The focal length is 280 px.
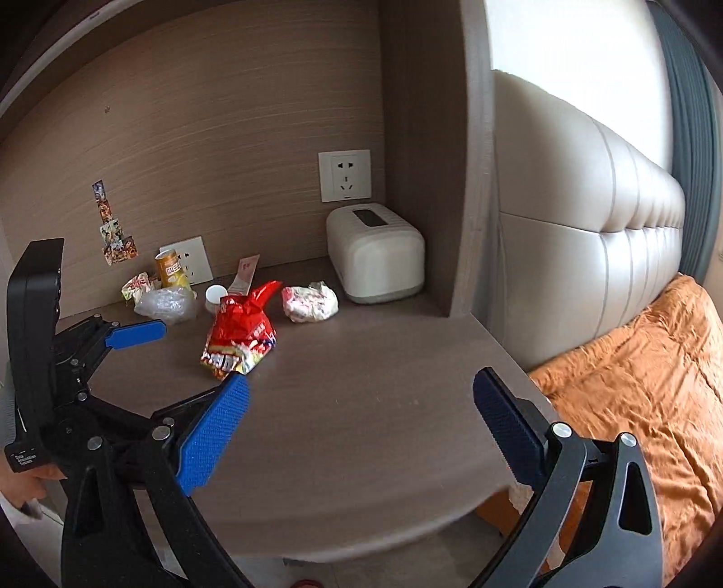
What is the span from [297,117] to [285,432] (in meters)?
0.412

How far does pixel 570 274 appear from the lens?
0.412 m

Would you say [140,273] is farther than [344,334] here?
Yes

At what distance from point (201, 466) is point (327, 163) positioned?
427 mm

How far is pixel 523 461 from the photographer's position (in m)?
0.063

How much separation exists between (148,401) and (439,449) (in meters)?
0.299

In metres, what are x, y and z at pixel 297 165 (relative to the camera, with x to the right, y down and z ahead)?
(-0.098, -0.206, 0.392)

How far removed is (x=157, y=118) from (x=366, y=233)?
1.259ft

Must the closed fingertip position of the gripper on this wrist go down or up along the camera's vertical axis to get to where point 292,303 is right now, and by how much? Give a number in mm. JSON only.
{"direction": "up", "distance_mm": 30}

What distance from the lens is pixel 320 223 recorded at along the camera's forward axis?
1.491ft

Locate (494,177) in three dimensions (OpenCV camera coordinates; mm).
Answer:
(240, -215, 424)

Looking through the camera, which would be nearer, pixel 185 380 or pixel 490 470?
pixel 490 470

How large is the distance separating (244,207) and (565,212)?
21.48 inches

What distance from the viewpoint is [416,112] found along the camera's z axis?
28.8 cm

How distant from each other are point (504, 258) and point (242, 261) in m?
0.464

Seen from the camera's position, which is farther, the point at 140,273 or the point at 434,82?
the point at 140,273

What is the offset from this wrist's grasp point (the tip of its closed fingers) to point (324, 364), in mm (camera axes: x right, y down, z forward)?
(-38, 32, 150)

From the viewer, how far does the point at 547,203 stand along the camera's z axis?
374 mm

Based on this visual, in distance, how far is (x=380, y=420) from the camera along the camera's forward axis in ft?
0.726

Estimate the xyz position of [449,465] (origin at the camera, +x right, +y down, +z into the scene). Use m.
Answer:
(0.070, 0.130, 0.181)

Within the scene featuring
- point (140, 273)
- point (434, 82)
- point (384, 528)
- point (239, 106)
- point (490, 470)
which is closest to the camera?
point (384, 528)

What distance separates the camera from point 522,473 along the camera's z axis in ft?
0.203

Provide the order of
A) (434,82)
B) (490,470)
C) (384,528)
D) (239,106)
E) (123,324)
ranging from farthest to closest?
1. (123,324)
2. (239,106)
3. (434,82)
4. (490,470)
5. (384,528)

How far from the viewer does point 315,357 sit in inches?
11.35

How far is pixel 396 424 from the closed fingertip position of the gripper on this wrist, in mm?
117

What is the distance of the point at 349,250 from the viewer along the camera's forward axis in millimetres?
329

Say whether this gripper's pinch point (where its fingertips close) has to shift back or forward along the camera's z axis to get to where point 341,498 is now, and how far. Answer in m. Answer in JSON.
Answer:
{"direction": "forward", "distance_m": 0.035}
